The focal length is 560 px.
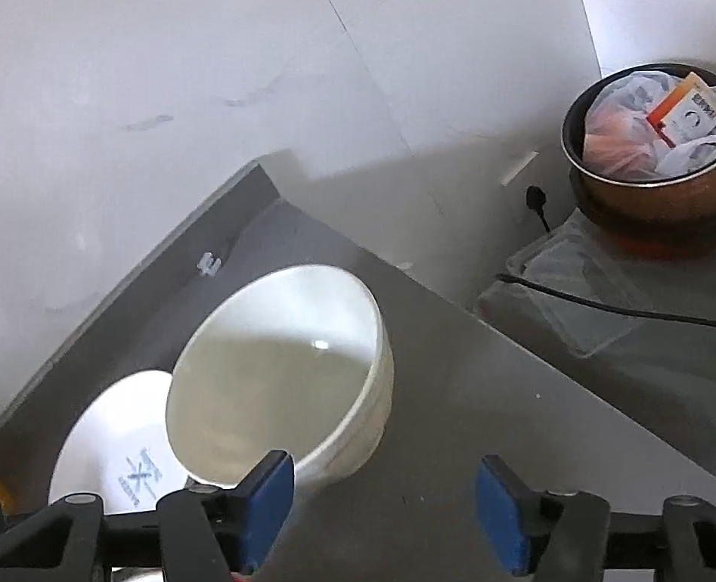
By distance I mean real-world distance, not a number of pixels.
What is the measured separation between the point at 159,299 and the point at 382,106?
1.075 feet

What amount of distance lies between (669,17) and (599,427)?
0.641 metres

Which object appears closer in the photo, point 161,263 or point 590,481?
point 590,481

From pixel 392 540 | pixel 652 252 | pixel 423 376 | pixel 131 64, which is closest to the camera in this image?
pixel 392 540

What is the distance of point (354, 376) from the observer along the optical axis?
0.381m

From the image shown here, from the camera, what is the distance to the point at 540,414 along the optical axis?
30.5 centimetres

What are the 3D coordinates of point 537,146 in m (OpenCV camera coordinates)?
(0.269, -0.222, 0.797)

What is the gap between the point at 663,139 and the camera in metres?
0.545

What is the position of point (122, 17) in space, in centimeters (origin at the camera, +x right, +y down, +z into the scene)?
(-21.3, -24.9, 43.2)

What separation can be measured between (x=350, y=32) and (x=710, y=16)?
0.471 metres

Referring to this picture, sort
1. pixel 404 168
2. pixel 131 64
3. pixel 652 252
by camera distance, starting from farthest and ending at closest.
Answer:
1. pixel 404 168
2. pixel 652 252
3. pixel 131 64

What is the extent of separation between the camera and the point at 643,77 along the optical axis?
59.4 centimetres

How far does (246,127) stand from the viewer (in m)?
0.547

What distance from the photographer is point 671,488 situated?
0.242 m

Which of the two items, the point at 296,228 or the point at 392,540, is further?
the point at 296,228

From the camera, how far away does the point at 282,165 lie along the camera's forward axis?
58.7 centimetres

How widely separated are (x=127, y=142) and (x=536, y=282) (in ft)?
1.597

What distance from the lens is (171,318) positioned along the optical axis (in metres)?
0.537

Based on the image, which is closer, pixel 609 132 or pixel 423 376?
pixel 423 376

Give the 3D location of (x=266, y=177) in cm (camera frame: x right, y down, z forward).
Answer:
(-9.4, -11.8, 56.6)

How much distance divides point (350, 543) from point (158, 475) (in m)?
0.181

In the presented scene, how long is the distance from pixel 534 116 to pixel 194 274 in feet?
1.743

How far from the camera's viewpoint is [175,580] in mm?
63
